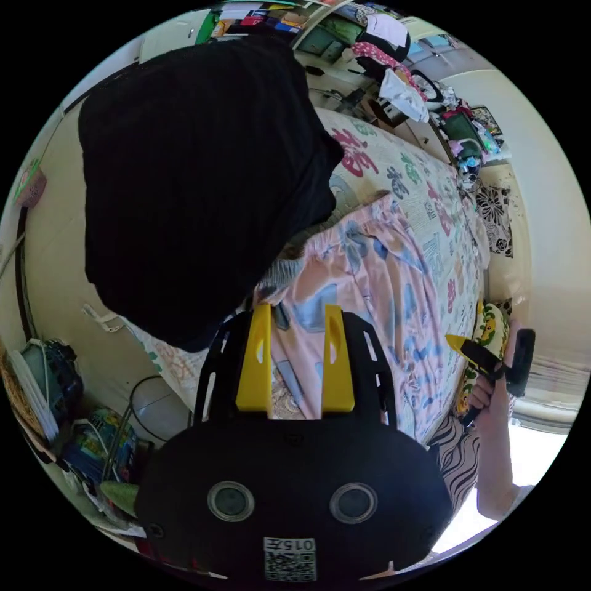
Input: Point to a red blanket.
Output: No red blanket in view.
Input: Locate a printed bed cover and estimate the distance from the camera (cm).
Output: 394,166, 33.4 centimeters
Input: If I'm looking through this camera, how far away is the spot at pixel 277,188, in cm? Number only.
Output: 12.7
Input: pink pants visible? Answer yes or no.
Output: Yes.
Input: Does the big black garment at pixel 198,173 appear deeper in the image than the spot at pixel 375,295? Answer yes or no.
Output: No.
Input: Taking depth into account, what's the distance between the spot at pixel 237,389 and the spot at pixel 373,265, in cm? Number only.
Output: 27.8
